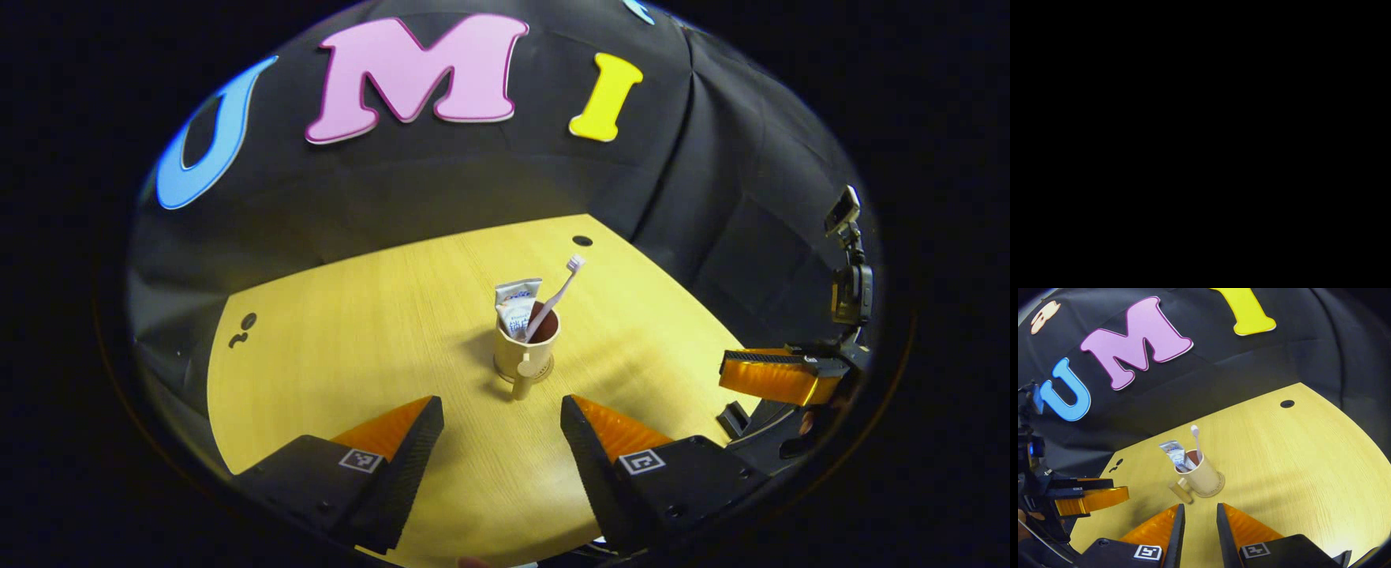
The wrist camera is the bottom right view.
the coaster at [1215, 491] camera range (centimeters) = 35.5
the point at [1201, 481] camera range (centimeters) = 33.2
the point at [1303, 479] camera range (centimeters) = 27.5
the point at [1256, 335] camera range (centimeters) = 45.4
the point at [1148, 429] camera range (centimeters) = 71.4
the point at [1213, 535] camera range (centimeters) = 25.7
